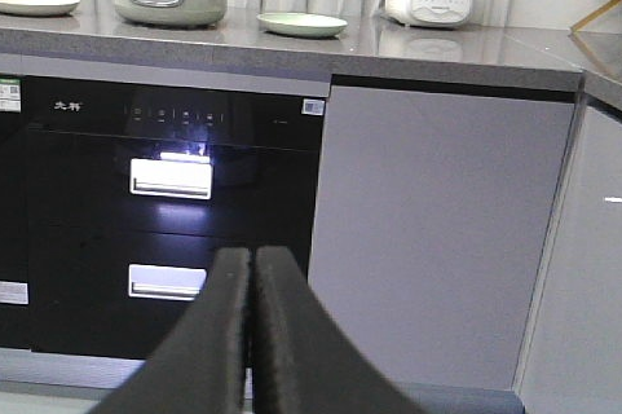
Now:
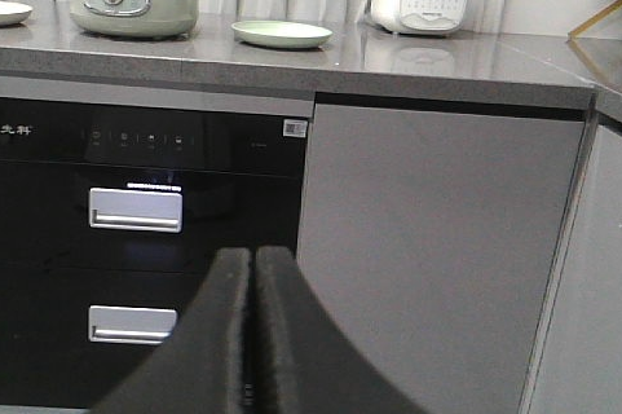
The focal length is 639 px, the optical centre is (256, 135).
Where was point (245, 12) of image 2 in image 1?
[268, 4]
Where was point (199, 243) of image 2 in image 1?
[227, 210]
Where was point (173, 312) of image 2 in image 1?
[203, 271]
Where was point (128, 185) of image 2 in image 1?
[164, 156]
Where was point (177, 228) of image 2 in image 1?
[207, 195]
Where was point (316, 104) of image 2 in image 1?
[332, 85]
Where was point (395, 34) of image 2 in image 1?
[406, 26]
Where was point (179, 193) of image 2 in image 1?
[209, 164]
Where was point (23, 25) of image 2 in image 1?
[71, 15]
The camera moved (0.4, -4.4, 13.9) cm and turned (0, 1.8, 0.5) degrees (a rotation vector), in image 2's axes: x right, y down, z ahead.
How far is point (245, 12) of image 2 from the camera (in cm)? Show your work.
Same point in image 1: (268, 4)
Lens distortion: small
With the camera's turn undone = (268, 4) rotated by (0, -1.8, -0.5) degrees = (247, 4)
Parallax in y = 4 - 12 = -8 px, too small to triangulate
Depth by eye ~ 166.3 cm
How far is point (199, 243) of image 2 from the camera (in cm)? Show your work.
Same point in image 1: (227, 210)
Lens distortion: small
With the camera's turn undone = (227, 210) rotated by (0, -1.8, -0.5) degrees = (208, 210)
Parallax in y = 210 - 243 = -33 px
Pixels from centre = 210 - 135 = 75 px
Depth = (focal length * move down - pixels from centre * move ahead) / parallax = (639 * (-4.4) - 75 * 13.9) / (-33) = (-2811.6 - 1042.5) / (-33) = -3854.1 / (-33) = 116.8 cm
